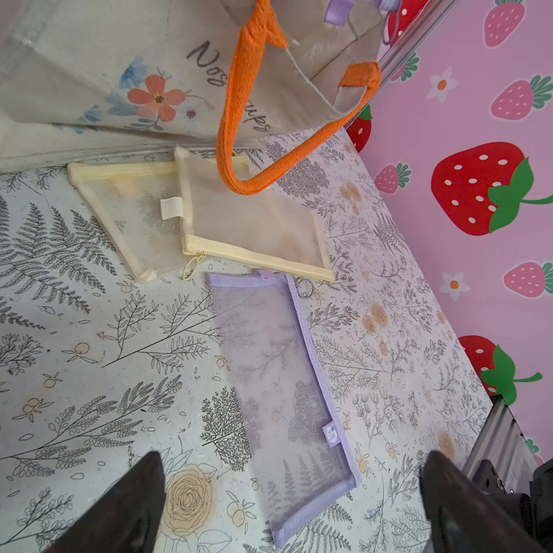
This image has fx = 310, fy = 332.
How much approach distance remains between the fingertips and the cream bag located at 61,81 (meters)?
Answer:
0.185 meters
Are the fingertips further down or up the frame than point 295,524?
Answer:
up
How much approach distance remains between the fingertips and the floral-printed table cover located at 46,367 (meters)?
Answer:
0.099 meters
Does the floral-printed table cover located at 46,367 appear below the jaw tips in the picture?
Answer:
no
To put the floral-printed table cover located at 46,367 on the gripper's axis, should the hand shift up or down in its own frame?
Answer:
down
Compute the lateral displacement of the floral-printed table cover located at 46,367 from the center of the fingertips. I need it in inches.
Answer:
6.6 inches to the left
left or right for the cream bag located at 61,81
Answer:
left
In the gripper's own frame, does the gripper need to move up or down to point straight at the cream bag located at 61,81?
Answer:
up
